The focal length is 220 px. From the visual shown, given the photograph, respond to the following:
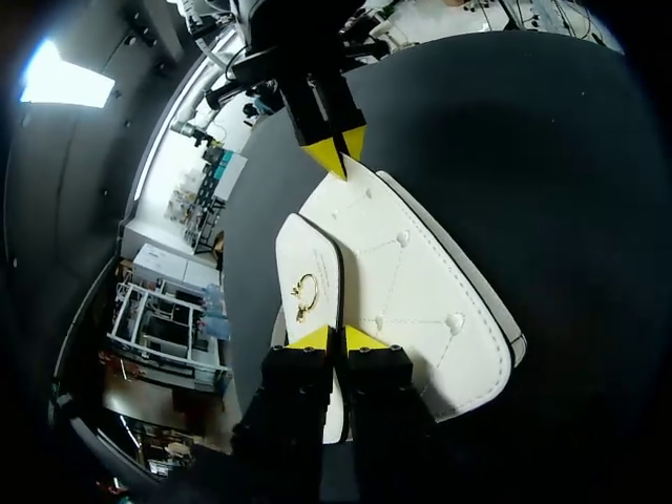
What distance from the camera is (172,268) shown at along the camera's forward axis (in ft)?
11.798

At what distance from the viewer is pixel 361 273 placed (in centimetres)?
13.6

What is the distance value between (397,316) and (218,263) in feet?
17.790

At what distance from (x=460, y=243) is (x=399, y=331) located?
0.074 m

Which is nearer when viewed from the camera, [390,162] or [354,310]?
[354,310]

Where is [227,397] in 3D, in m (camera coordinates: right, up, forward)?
(-1.569, -2.129, 2.416)

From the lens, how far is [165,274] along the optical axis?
130.59 inches

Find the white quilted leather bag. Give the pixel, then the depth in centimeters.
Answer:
(420, 284), 10.5 centimeters

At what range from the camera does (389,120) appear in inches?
9.45

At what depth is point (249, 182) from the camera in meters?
0.843

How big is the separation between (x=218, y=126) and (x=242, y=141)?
2.372 ft

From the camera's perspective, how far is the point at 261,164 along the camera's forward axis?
766 millimetres

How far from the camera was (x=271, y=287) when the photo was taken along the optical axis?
33.3 cm

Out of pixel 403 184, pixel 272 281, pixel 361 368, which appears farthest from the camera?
pixel 272 281

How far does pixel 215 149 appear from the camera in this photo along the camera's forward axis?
4007 millimetres

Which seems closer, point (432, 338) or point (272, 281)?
point (432, 338)

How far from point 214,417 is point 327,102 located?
4.328m

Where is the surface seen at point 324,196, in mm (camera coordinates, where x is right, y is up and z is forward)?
(-9, 45, 184)
